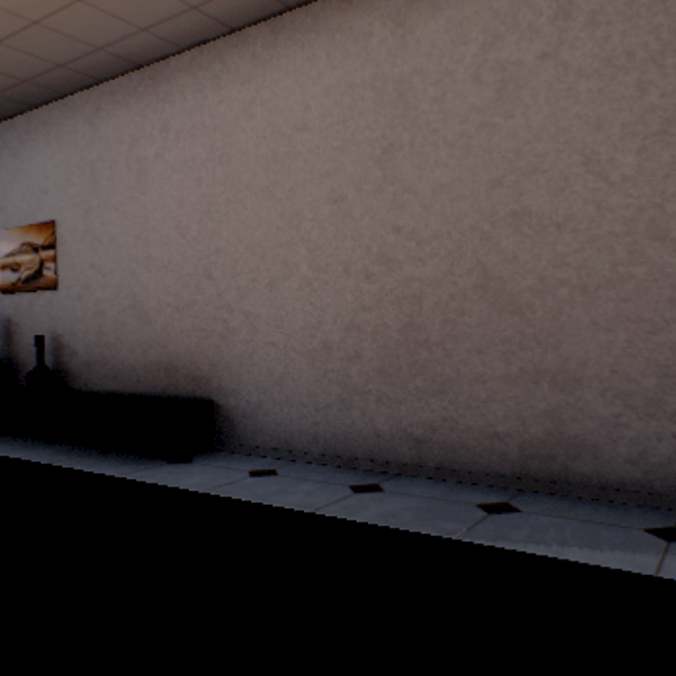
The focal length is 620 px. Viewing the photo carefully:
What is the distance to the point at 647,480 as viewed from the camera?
3.03m

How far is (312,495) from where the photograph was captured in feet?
10.9

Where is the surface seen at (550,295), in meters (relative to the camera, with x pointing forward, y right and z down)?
(3.27, 1.11, -0.22)

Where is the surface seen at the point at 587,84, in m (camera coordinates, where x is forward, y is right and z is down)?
(3.14, 1.25, -1.26)

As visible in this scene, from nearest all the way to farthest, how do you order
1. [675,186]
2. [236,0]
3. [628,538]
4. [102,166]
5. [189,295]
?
[628,538] → [675,186] → [236,0] → [189,295] → [102,166]

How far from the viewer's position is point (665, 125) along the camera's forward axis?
2.96 metres

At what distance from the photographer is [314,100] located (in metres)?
4.08

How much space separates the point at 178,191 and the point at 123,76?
3.91ft

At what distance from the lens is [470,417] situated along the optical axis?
11.6ft

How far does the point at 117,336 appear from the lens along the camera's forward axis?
5.26 meters

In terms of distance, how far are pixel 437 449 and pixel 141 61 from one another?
12.2ft

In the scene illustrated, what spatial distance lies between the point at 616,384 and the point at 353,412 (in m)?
1.57

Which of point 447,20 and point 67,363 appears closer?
point 447,20

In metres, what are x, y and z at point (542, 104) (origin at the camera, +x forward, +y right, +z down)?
(3.27, 1.06, -1.21)

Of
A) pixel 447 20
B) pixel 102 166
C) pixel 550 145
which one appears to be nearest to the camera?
pixel 550 145

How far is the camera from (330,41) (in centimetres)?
400

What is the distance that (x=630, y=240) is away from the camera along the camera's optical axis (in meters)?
3.05

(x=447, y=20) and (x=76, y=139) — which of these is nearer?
(x=447, y=20)

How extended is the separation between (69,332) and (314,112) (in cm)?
313

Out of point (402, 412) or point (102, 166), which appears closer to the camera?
point (402, 412)

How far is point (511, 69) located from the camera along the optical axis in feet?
11.0

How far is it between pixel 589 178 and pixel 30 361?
17.2 ft

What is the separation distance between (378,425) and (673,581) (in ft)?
6.50
